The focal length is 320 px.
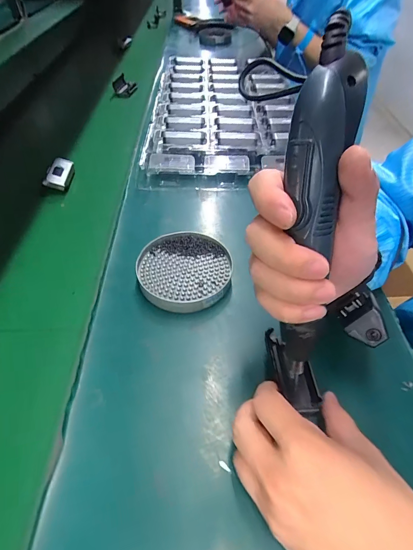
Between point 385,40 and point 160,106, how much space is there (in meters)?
0.63

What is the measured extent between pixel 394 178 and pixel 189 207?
0.923ft

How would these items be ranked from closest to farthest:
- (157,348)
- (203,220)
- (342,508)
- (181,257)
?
(342,508) < (157,348) < (181,257) < (203,220)

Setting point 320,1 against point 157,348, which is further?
point 320,1

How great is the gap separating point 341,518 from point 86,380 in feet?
0.75

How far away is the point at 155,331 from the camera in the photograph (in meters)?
0.35

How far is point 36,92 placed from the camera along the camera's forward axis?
1000 millimetres

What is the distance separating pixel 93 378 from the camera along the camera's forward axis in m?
0.31

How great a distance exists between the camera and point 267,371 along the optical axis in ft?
1.07

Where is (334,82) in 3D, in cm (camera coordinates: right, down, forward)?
(7.3, -10.9, 18.0)

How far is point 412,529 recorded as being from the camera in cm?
17.2

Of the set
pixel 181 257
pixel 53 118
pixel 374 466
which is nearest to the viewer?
pixel 374 466

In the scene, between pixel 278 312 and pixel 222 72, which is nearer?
pixel 278 312

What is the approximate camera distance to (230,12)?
35.84 inches

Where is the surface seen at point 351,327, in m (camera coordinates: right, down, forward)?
(0.124, 0.045, 0.270)

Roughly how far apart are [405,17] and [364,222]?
0.92 m

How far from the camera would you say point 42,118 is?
1.14m

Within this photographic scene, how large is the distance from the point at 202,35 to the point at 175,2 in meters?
0.49

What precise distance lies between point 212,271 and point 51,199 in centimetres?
31.4

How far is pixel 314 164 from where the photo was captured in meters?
0.18

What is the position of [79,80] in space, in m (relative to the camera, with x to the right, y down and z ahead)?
(-0.483, -0.738, 1.203)

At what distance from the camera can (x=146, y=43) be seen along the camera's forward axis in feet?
3.52

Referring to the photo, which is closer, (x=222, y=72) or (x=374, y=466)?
(x=374, y=466)
